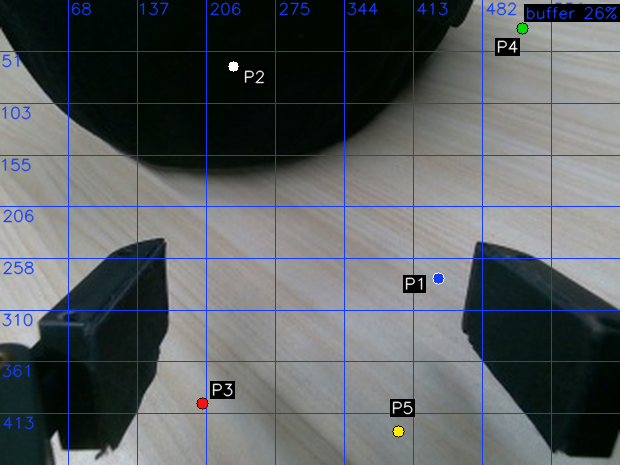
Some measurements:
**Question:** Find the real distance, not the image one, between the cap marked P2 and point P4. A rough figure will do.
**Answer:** 15 centimetres.

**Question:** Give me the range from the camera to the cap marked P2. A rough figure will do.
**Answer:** 13 centimetres.

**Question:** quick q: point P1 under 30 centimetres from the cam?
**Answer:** Yes.

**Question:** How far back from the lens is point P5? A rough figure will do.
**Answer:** 11 centimetres.

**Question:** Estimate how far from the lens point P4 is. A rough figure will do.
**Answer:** 20 centimetres.

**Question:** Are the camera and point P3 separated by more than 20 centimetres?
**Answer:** No.

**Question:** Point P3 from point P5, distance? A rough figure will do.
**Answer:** 5 centimetres.

